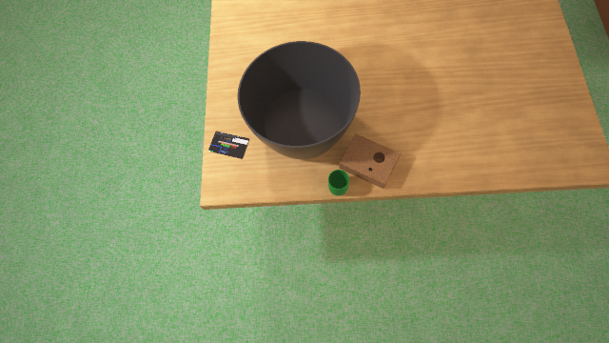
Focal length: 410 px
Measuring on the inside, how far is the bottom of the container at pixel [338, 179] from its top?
43 mm
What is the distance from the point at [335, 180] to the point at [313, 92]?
230 mm
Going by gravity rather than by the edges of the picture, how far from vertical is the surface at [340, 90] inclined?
16°
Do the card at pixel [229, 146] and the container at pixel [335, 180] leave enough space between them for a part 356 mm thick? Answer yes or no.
no
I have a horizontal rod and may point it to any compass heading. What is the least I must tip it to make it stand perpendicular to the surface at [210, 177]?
90°
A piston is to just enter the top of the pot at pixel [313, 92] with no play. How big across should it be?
245 mm
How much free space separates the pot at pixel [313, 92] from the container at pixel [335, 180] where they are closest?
46 mm
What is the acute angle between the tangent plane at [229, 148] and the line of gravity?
90°
